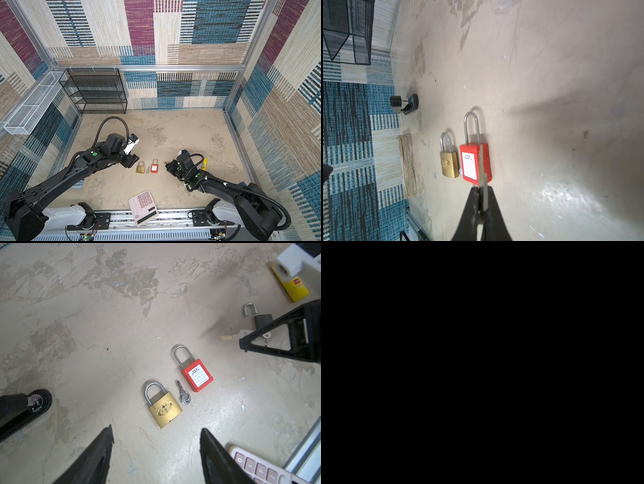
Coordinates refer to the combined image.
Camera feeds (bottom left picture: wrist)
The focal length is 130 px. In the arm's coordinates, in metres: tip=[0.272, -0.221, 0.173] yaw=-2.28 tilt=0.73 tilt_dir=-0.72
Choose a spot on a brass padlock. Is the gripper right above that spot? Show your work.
Brass padlock: pixel (164, 409)
Where the gripper would land: (154, 414)
Error right in the picture ≈ 0.017 m
Error up in the picture ≈ 0.007 m
Picture right, in the arm's axes = (cos(yaw), sin(yaw)) = (cos(-2.28), sin(-2.28)) = (-0.651, -0.759)
Picture up, in the arm's axes = (-sin(yaw), cos(yaw)) = (0.759, -0.651)
Move = error right * picture right + error up * picture up = 0.017 * (-0.651, -0.759) + 0.007 * (0.759, -0.651) = (-0.006, -0.017) m
Target = tip + move = (0.272, -0.221) + (-0.006, -0.017) = (0.266, -0.238) m
Length of the move = sqrt((-0.006)^2 + (-0.017)^2) = 0.018 m
Lined up (within 0.02 m)? 0.018 < 0.02, so yes
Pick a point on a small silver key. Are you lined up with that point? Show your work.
Small silver key: pixel (183, 393)
Where the gripper would land: (154, 414)
Error right in the picture ≈ 0.056 m
Error up in the picture ≈ 0.033 m
Picture right, in the arm's axes = (cos(yaw), sin(yaw)) = (cos(-2.28), sin(-2.28)) = (-0.651, -0.759)
Picture up, in the arm's axes = (-sin(yaw), cos(yaw)) = (0.759, -0.651)
Move = error right * picture right + error up * picture up = 0.056 * (-0.651, -0.759) + 0.033 * (0.759, -0.651) = (-0.011, -0.064) m
Target = tip + move = (0.272, -0.221) + (-0.011, -0.064) = (0.261, -0.285) m
Length of the move = sqrt((-0.011)^2 + (-0.064)^2) = 0.065 m
Lined up (within 0.02 m)? 0.065 >= 0.02, so no
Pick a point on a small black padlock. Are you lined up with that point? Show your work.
Small black padlock: pixel (263, 319)
Where the gripper would land: (154, 414)
Error right in the picture ≈ 0.230 m
Error up in the picture ≈ 0.172 m
Picture right, in the arm's axes = (cos(yaw), sin(yaw)) = (cos(-2.28), sin(-2.28)) = (-0.651, -0.759)
Picture up, in the arm's axes = (-sin(yaw), cos(yaw)) = (0.759, -0.651)
Move = error right * picture right + error up * picture up = 0.230 * (-0.651, -0.759) + 0.172 * (0.759, -0.651) = (-0.019, -0.287) m
Target = tip + move = (0.272, -0.221) + (-0.019, -0.287) = (0.253, -0.508) m
Length of the move = sqrt((-0.019)^2 + (-0.287)^2) = 0.288 m
Lined up (within 0.02 m)? 0.288 >= 0.02, so no
